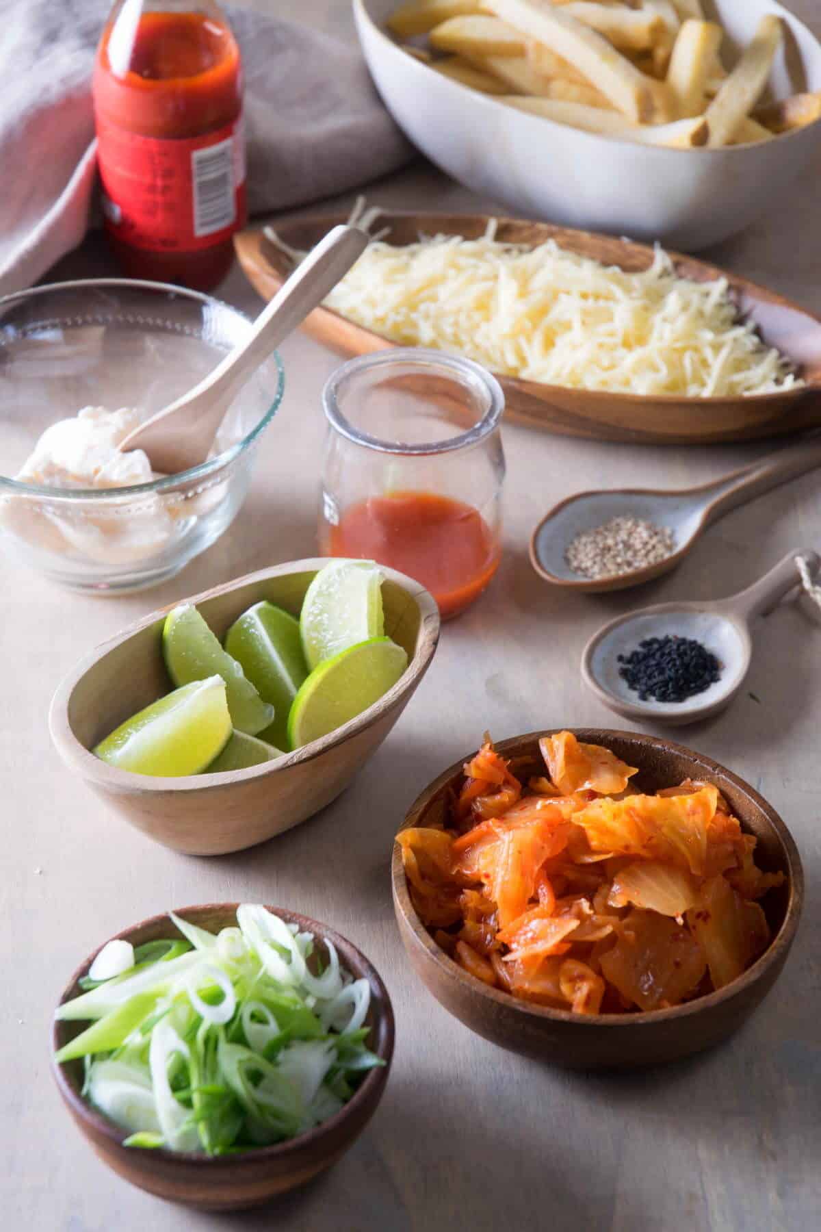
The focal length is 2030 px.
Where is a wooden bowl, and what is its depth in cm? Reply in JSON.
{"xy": [613, 1028], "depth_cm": 61.4}
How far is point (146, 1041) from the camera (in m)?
0.596
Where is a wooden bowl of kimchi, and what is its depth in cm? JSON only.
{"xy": [613, 924], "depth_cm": 64.1}
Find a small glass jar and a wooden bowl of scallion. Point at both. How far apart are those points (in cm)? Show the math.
Small glass jar: at (415, 471), depth ≈ 81.9 cm
Wooden bowl of scallion: at (222, 1051), depth ≈ 59.1 cm
Offset across the image ≈ 19.3 cm
Depth offset = 81.9 − 59.1 = 22.8 cm
Straight-line distance = √(offset across the image² + depth offset²) = √(19.3² + 22.8²) = 29.9 cm
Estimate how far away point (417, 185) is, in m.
1.153
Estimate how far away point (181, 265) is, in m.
0.992
